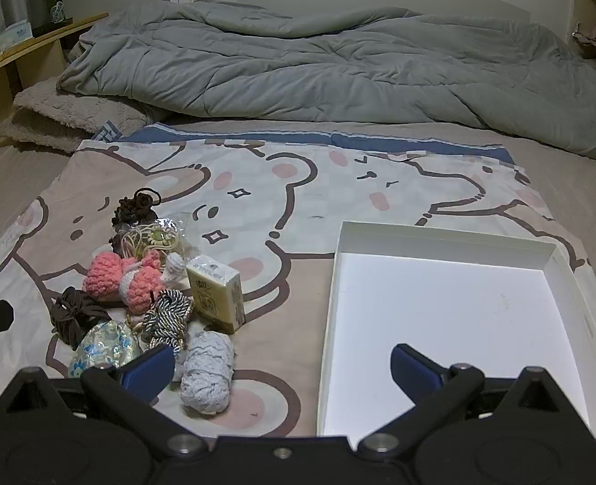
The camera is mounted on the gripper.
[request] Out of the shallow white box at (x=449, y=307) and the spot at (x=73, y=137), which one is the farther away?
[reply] the spot at (x=73, y=137)
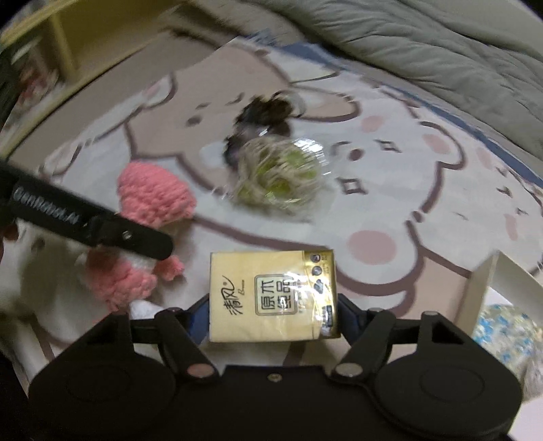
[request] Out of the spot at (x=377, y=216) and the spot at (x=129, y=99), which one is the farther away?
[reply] the spot at (x=129, y=99)
